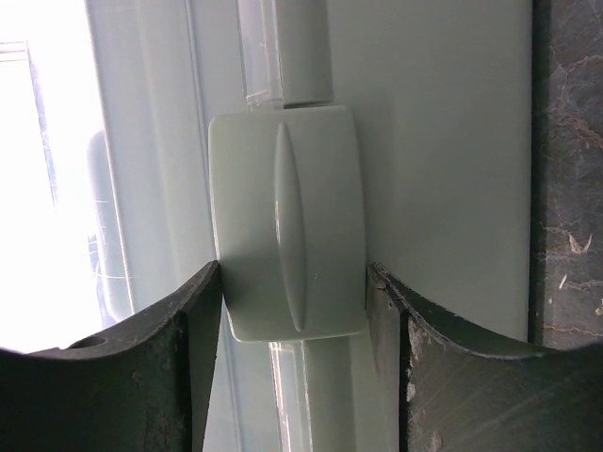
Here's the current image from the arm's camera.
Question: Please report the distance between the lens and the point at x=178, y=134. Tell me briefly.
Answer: Its depth is about 0.156 m.

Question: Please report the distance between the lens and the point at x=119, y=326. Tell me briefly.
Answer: Its depth is about 0.086 m.

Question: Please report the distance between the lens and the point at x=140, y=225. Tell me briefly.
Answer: Its depth is about 0.164 m.

